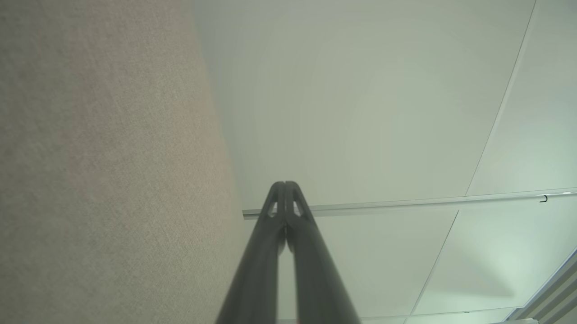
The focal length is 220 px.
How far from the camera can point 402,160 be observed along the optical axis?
0.900 metres

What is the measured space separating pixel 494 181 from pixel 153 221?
1280 mm

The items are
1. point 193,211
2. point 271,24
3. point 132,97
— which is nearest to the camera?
point 132,97

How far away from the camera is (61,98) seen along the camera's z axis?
0.435 ft

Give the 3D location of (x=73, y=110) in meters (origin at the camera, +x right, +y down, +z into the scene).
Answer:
(-0.144, -0.041, 0.141)

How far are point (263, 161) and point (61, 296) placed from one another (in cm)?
78.7

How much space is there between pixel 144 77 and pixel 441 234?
1330 mm

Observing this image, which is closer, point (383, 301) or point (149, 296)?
point (149, 296)

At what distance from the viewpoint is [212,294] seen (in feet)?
1.078

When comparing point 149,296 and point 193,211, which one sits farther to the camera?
point 193,211

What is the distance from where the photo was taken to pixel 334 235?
1122 mm

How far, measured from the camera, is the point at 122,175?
0.589 feet

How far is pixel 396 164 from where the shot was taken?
2.984ft

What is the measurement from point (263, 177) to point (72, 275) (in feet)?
2.658

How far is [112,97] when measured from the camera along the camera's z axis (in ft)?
0.568

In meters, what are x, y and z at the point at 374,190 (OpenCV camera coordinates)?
(0.383, 0.083, 0.979)

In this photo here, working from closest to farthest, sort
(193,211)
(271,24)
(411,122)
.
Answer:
(193,211) → (271,24) → (411,122)

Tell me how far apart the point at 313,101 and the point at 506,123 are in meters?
0.750

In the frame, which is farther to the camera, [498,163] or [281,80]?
[498,163]

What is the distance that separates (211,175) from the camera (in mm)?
367

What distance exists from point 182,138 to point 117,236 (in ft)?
0.465

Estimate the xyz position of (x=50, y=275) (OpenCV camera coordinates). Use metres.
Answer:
(-0.144, 0.063, 0.124)

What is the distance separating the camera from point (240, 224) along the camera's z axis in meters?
0.519
